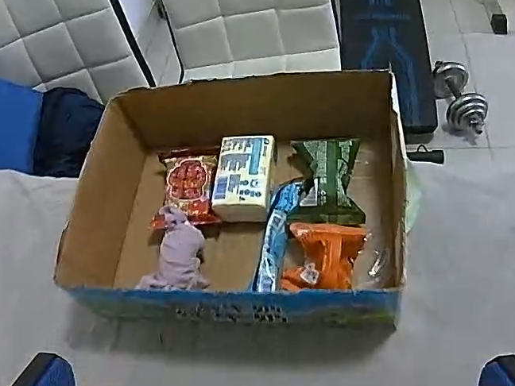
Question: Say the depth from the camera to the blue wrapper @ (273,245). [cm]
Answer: 50.5 centimeters

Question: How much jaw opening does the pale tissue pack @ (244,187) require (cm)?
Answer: 6.1 centimeters

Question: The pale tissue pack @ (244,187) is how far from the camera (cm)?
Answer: 52.3 centimeters

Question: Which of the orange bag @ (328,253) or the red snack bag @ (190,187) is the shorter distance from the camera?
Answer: the orange bag

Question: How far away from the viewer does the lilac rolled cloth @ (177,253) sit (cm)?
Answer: 49.0 centimeters

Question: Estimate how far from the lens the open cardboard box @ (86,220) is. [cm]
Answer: 49.4 centimeters

